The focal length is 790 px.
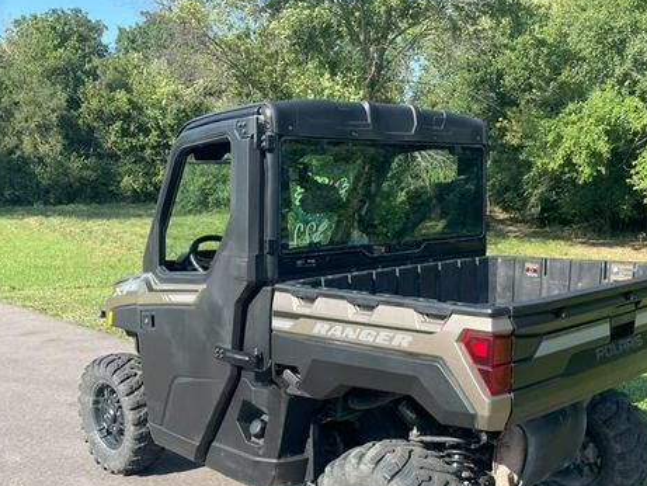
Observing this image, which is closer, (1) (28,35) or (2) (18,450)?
(2) (18,450)

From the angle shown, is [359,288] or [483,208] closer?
[359,288]

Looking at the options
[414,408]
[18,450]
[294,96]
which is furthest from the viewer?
[294,96]

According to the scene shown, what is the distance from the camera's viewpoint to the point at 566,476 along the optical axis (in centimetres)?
427

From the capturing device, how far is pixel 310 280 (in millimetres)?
3821

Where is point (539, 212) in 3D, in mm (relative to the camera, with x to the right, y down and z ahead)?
(7352, -1027, 26552)

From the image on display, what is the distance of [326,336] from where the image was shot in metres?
3.38

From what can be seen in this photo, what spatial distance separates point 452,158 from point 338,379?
1821 mm

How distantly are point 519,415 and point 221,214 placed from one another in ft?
6.08

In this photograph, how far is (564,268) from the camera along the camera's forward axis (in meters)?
4.61

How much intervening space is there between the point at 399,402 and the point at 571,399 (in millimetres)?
802

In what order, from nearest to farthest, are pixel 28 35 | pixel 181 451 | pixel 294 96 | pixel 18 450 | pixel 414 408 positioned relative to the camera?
pixel 414 408 < pixel 181 451 < pixel 18 450 < pixel 294 96 < pixel 28 35

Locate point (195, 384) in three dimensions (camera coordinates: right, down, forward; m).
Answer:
(-0.67, 0.74, 4.13)

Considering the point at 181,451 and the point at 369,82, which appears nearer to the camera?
the point at 181,451

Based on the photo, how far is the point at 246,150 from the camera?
12.4 feet

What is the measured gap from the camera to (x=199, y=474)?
496cm

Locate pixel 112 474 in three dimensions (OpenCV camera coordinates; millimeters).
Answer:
(-1324, 1453, 4967)

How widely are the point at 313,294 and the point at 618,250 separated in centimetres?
1948

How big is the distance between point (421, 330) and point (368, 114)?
1.49 metres

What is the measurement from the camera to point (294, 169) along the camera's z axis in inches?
151

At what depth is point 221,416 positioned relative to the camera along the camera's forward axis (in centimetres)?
403

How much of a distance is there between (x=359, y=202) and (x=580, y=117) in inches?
745

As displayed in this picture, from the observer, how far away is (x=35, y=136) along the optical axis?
34.0 m
